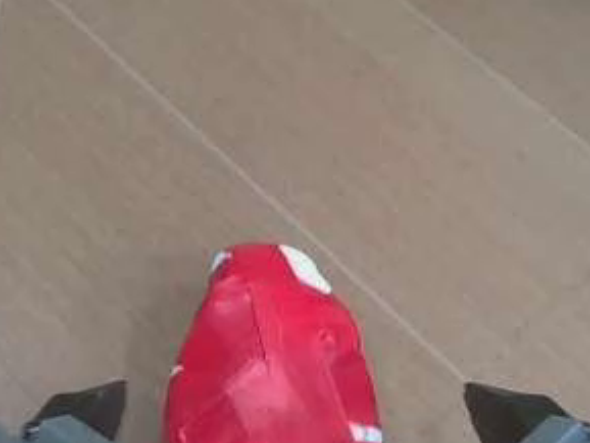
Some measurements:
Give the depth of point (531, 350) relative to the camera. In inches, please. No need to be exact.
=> Point (531, 350) lies at roughly 11 inches from the camera.
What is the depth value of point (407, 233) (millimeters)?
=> Relative to the camera, point (407, 233) sits at a depth of 292 millimeters.
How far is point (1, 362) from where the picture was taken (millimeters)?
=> The camera sees point (1, 362) at a depth of 224 millimeters.
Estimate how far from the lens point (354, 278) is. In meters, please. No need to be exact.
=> From the lens, point (354, 278) is about 0.27 meters away.
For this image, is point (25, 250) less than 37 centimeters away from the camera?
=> yep
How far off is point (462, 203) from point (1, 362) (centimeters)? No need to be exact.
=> As the crow flies, point (1, 362) to point (462, 203) is 18 centimeters.
